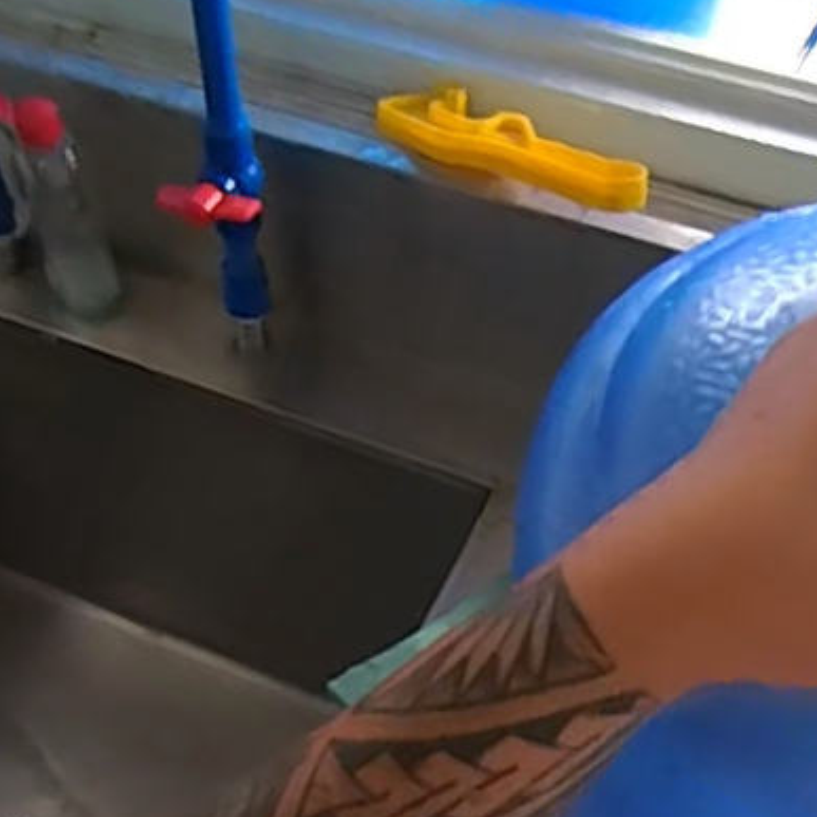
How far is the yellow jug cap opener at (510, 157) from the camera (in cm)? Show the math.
Edges: (378, 100), (644, 209)
Real span ≈ 17.0 cm
Span in the image = √((644 - 378)² + (209 - 100)²) = 287 px
Focal length ≈ 1220 px
Distance from the camera = focal length × real span / span in the image = 1220 × 17.0 / 287 = 72.3 cm
